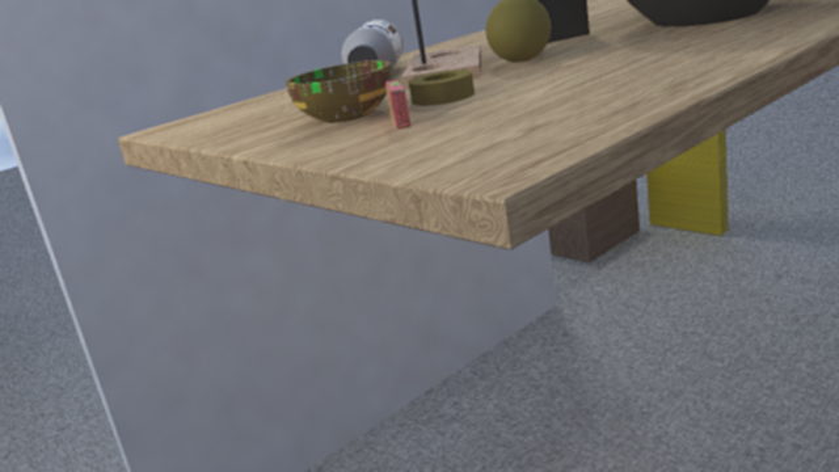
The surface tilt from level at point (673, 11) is 46°.
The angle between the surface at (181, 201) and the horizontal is 90°.
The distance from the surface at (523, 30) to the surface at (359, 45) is 17.0 cm.
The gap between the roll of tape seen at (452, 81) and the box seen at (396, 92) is 2.8 cm.
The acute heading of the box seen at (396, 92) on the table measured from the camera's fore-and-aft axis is 4°.
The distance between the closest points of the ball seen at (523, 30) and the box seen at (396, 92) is 17.3 cm.
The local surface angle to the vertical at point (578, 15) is 0°.
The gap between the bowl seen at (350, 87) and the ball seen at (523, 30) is 14.2 cm.
